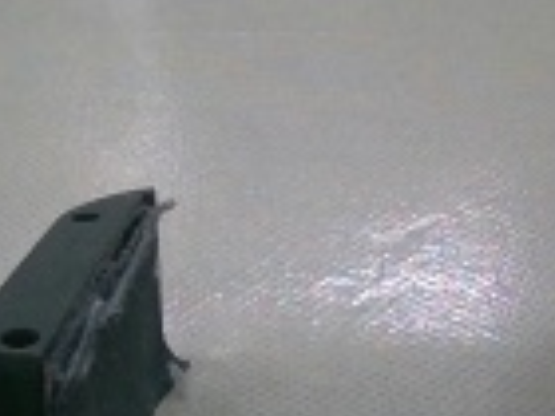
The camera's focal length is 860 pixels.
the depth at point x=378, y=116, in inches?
8.2
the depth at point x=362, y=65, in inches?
9.0
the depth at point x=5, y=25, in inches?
9.8
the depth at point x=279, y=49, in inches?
9.3
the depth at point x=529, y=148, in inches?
7.8
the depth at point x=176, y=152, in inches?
7.7
